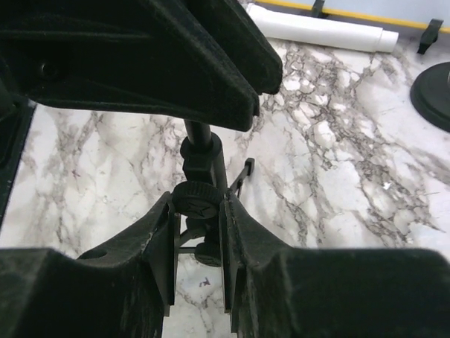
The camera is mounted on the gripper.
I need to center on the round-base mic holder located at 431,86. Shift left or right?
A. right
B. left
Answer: A
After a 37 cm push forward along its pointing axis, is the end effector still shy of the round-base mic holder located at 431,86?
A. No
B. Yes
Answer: A
